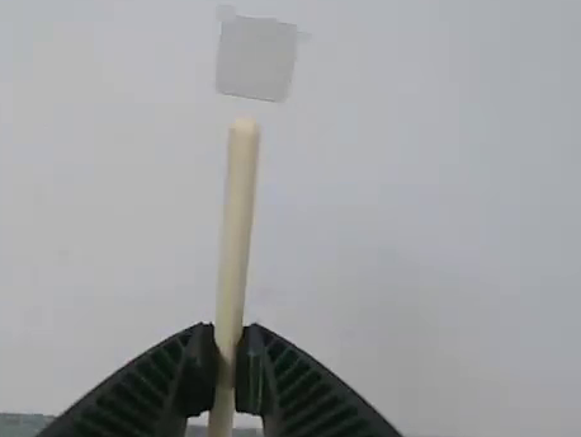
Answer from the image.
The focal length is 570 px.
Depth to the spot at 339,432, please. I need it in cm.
9.2 centimeters
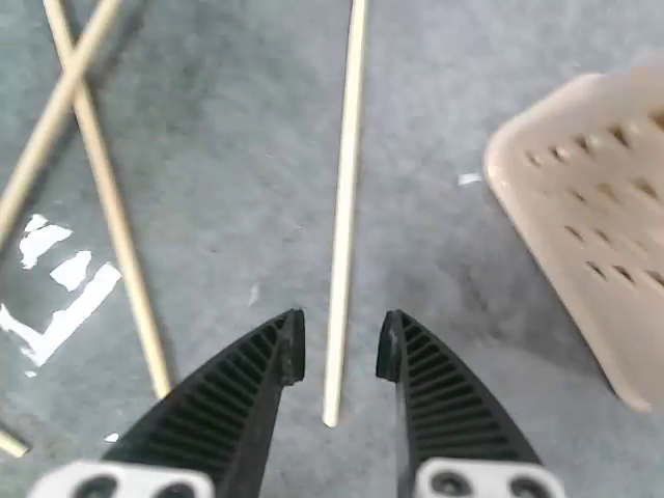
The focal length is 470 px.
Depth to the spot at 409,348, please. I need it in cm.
11.8 centimeters
